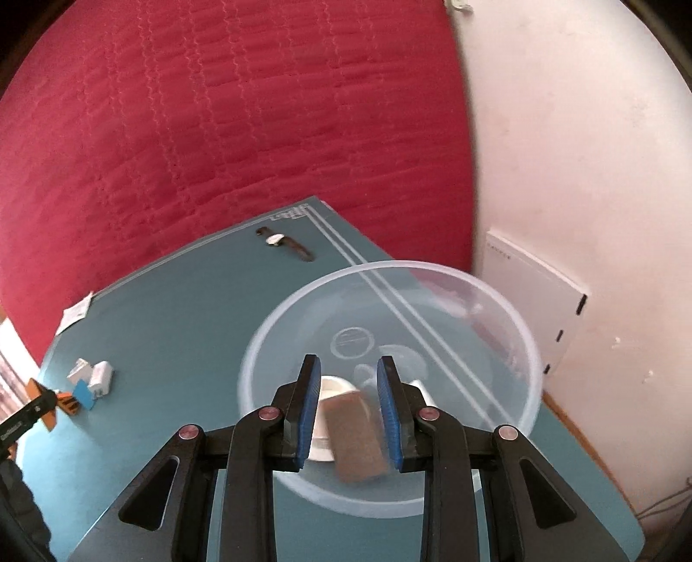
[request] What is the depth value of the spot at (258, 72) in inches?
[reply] About 15.6 inches.
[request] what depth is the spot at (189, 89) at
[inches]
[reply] About 14.2 inches.
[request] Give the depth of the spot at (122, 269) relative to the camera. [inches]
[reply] About 19.2 inches.
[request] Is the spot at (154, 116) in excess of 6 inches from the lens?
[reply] Yes.
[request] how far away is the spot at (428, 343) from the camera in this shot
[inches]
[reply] About 8.8 inches.
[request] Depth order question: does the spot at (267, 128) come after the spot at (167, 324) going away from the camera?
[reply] Yes.
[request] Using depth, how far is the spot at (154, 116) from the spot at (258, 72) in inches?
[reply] About 9.6 inches.
